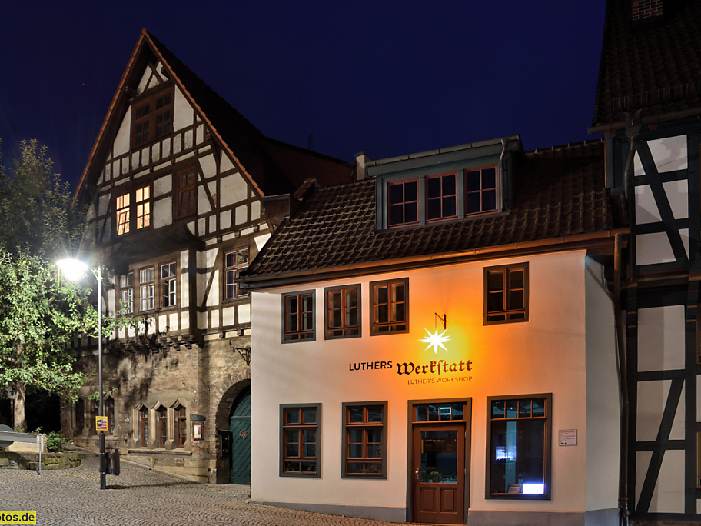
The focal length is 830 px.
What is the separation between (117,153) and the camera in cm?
2842

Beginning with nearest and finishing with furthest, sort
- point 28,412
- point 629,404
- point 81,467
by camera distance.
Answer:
point 629,404 → point 81,467 → point 28,412

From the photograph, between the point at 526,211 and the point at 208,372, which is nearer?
the point at 526,211

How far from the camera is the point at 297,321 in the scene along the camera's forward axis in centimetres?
1918

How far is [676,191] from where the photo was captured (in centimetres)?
1593

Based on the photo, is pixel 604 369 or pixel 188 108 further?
pixel 188 108

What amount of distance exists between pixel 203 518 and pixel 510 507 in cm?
592

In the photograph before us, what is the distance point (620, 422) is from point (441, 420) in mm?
3459

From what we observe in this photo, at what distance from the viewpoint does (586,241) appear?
15.8 metres

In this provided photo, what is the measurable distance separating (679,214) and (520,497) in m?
6.16

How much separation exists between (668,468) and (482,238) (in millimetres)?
5585

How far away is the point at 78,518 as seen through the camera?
1539 cm

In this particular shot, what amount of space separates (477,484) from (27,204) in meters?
17.9

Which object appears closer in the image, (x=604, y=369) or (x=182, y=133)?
(x=604, y=369)

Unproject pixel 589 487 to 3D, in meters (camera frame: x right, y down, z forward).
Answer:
(4.36, 4.11, 15.22)

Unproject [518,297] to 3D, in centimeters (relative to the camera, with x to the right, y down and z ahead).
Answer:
(334, 70, 1654)

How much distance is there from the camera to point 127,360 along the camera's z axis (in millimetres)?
27252

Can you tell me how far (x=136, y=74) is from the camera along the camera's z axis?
2794 cm

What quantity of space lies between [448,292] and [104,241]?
15.4 meters

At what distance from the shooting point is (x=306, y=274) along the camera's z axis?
18.9m

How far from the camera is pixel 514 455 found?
16.0 m

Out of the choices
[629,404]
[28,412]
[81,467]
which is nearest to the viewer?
[629,404]

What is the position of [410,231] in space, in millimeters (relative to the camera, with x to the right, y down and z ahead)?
(1333, -714, 18590)
